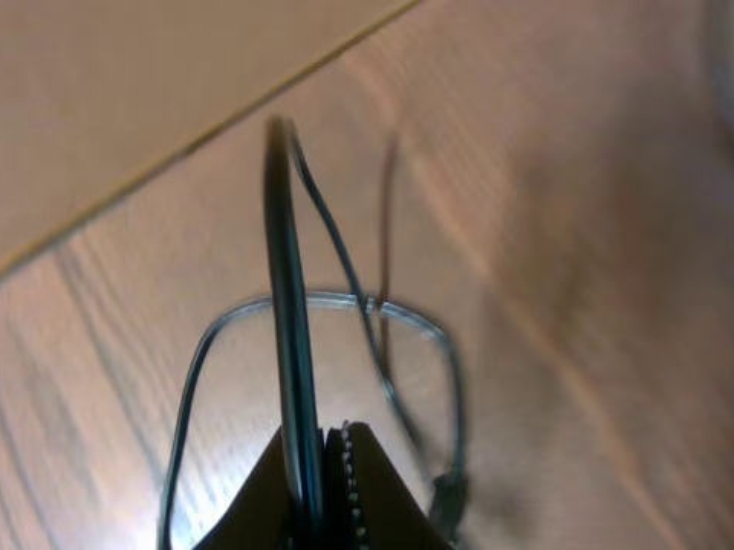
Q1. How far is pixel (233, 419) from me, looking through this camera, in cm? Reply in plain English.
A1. Pixel (233, 419) has a depth from the camera of 24.4 centimetres.

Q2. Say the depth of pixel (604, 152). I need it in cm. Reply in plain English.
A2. The distance from the camera to pixel (604, 152) is 25.4 centimetres.

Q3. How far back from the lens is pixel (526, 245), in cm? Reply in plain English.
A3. Relative to the camera, pixel (526, 245) sits at a depth of 24.8 centimetres.

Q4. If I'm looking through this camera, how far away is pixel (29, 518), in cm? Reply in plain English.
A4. From the lens, pixel (29, 518) is about 24.4 centimetres away.

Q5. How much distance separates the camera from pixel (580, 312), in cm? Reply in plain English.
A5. By my estimate, pixel (580, 312) is 24.0 centimetres from the camera.

